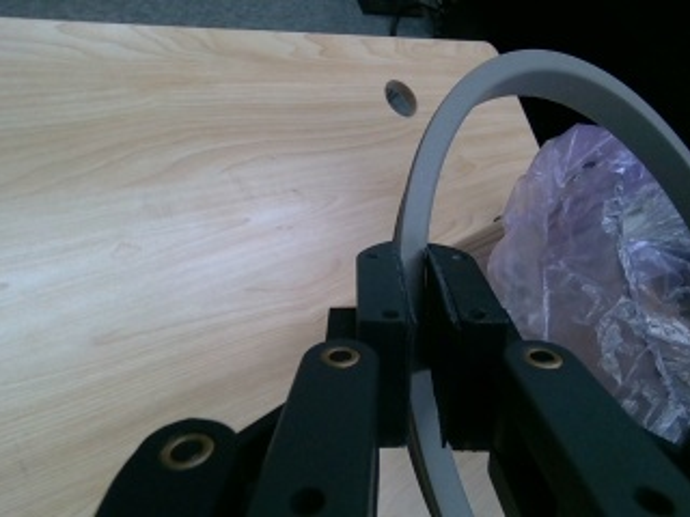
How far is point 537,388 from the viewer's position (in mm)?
64

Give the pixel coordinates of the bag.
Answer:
[615, 259]

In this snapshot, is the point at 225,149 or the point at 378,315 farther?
the point at 225,149

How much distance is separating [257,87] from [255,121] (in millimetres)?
39

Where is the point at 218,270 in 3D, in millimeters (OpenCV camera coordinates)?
(-102, 10, 387)

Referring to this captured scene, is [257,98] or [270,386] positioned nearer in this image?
[270,386]

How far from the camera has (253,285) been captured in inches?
15.69

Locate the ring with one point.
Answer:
(602,98)

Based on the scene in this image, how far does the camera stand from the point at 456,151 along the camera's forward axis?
1.931 feet

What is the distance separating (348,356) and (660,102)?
1393 mm

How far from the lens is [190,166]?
0.400 metres

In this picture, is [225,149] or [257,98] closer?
[225,149]

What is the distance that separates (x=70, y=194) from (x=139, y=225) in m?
0.049

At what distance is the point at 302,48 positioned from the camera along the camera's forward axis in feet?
1.651

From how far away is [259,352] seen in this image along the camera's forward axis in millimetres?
385

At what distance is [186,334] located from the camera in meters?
0.360

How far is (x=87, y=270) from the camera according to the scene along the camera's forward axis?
0.338 meters

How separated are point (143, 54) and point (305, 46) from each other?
17.2cm

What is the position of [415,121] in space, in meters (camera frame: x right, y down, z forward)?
(0.086, -0.166, 0.565)
